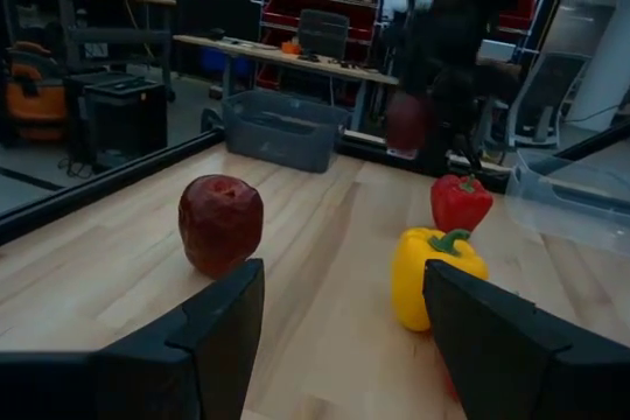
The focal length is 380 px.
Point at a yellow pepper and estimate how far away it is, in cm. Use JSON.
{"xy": [425, 244], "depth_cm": 30.0}
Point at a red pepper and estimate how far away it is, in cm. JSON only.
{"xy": [461, 200], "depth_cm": 44.0}
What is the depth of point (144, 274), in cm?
32.7
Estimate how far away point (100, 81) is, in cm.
220.7
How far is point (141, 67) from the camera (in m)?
3.683
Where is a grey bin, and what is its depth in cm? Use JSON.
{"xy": [298, 118], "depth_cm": 68.6}
